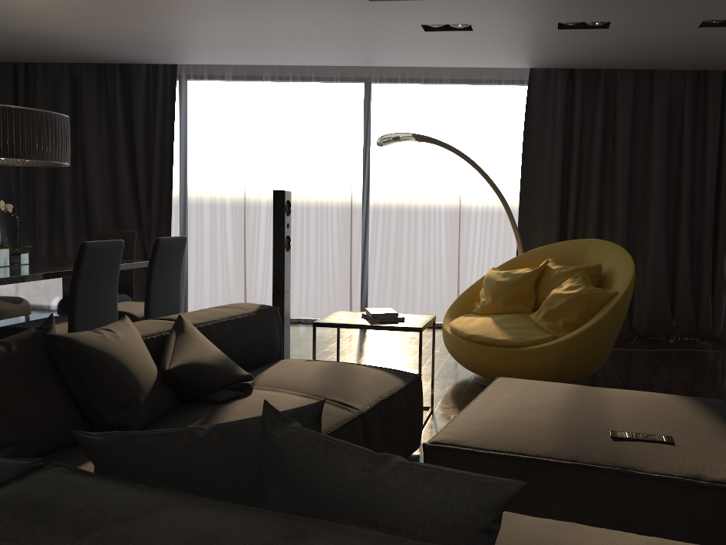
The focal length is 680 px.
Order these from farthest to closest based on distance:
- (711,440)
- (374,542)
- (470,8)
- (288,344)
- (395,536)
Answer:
(470,8) > (288,344) > (711,440) > (395,536) > (374,542)

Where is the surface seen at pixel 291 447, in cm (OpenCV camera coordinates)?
(-12, 30, 117)

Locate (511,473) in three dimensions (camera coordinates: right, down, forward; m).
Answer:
(0.48, 0.65, 2.16)

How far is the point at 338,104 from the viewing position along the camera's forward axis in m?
6.77

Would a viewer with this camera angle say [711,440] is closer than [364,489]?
No

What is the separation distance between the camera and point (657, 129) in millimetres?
5907

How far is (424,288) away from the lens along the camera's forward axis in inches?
269

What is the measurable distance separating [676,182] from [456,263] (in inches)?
88.4

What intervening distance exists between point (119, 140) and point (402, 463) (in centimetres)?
653

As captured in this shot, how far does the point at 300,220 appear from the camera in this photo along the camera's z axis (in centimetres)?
700

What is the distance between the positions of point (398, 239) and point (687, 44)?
3.19 meters

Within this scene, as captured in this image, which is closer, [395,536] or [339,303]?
[395,536]

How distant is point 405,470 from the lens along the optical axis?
1.13 meters

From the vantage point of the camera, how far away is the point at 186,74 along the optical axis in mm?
7065

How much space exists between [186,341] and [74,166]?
510cm

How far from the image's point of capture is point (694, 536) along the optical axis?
192cm

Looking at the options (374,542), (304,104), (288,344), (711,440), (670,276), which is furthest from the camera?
(304,104)

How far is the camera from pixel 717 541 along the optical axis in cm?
190

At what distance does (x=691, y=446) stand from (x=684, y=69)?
465 cm

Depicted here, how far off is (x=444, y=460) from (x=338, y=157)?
4923 mm

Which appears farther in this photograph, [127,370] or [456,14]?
[456,14]

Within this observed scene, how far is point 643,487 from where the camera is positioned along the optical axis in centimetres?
199

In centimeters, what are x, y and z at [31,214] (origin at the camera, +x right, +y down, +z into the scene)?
(-331, -59, 722)
